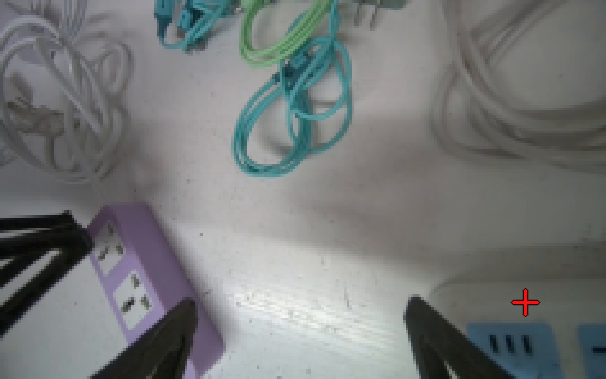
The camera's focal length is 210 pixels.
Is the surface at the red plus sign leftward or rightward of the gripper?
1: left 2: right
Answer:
2
